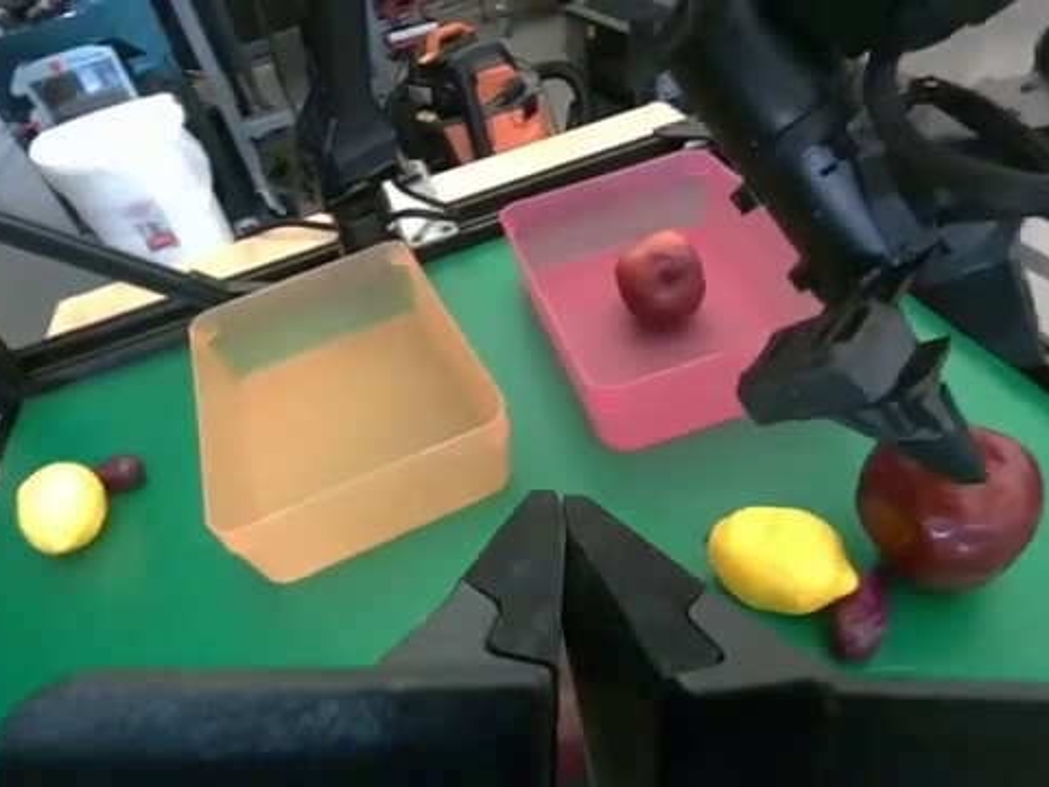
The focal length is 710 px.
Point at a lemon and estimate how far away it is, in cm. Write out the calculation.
Location: (781, 560)
Edges: (711, 560), (849, 560)
Apparent size = 849 - 711 = 138 px
Real size ≈ 6.4 cm
Depth = focal length · real size / apparent size = 710 · 6.4 / 138 = 32.9 cm
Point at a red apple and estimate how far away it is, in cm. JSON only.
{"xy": [949, 527], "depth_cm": 30.7}
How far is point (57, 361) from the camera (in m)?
0.675
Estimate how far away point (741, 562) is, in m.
0.350
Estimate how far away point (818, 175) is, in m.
0.259
